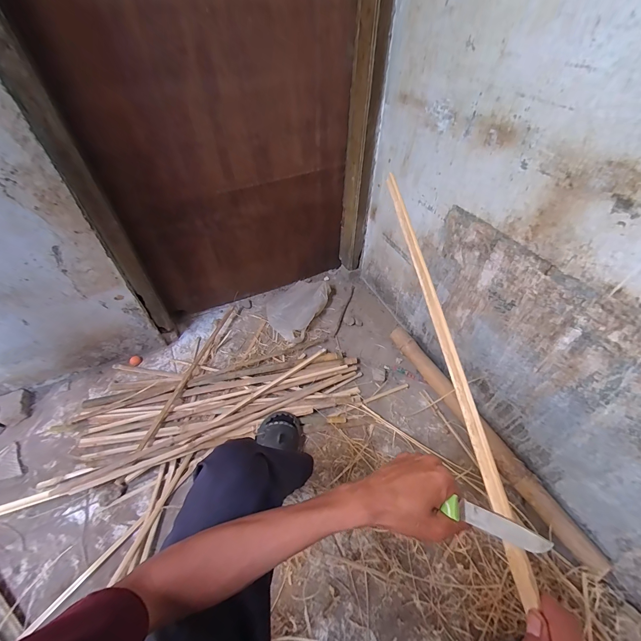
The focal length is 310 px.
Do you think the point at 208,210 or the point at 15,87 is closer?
the point at 15,87

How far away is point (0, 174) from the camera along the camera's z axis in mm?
745

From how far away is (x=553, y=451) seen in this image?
0.853 m

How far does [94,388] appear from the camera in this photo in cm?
120.3

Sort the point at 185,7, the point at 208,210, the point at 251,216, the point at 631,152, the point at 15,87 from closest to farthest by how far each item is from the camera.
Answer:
the point at 631,152 → the point at 15,87 → the point at 185,7 → the point at 208,210 → the point at 251,216

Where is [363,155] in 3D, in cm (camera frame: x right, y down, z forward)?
(15.4, -58.5, 110.7)

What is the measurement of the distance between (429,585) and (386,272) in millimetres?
1028

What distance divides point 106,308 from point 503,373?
1.299 metres

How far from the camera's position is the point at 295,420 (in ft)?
3.390

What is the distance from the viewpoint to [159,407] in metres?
1.125

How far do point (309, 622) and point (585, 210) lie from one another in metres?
1.093

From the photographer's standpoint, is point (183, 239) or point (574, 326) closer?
point (574, 326)

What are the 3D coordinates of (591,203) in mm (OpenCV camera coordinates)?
(511, -221, 588)

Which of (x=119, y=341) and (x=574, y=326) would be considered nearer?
(x=574, y=326)

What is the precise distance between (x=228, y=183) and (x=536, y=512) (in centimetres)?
136.8

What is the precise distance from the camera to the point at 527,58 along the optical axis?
60.8 centimetres

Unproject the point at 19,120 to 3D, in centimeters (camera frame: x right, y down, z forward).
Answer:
(-67.7, -44.8, 70.0)

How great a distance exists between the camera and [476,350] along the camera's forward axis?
99.1 cm

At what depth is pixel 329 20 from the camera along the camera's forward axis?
886 mm

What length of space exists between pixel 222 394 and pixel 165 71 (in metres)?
0.962

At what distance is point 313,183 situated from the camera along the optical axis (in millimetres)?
1227

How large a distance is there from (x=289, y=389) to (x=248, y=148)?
32.50 inches

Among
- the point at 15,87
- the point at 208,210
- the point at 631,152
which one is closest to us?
the point at 631,152
